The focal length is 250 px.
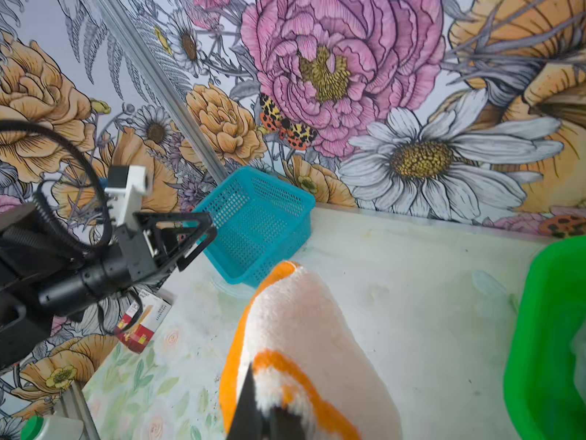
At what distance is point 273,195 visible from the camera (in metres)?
0.712

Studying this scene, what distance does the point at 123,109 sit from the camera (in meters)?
0.619

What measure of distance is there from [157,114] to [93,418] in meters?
0.756

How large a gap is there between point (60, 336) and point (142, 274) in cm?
61.1

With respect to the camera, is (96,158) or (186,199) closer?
(96,158)

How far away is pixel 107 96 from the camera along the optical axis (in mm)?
588

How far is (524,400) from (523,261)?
24.7 centimetres

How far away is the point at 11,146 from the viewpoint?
1.512ft

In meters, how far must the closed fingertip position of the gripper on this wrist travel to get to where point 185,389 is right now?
0.534

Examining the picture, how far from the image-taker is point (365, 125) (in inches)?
19.45

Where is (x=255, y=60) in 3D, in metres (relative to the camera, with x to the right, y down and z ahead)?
(-0.080, -0.301, 0.510)

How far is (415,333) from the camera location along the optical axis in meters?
0.422

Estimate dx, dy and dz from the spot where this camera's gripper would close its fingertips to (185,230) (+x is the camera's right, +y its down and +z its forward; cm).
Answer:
(-11.7, -4.2, 19.0)

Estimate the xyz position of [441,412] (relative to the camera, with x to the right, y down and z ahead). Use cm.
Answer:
(20.1, 24.8, 35.1)

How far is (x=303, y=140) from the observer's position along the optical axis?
602mm

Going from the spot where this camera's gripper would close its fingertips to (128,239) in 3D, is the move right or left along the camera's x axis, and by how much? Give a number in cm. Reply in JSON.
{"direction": "left", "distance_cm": 16.4}

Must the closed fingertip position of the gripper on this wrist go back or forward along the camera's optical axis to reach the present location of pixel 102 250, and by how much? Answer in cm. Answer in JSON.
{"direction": "forward", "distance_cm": 17.6}

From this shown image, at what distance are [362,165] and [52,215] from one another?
53.3 cm

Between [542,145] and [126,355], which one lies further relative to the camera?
[126,355]

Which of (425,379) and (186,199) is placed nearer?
(425,379)

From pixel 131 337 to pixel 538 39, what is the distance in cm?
86.5

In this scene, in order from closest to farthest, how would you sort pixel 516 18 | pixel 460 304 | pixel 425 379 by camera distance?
1. pixel 516 18
2. pixel 425 379
3. pixel 460 304

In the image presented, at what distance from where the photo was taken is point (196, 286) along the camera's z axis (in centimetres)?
66.6

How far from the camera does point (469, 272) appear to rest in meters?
0.458

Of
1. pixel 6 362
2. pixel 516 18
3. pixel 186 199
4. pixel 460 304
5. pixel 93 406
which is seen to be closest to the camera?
pixel 6 362

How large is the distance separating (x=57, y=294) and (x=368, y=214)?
588 mm

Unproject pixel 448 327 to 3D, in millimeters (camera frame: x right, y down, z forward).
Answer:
(242, 161, 414)
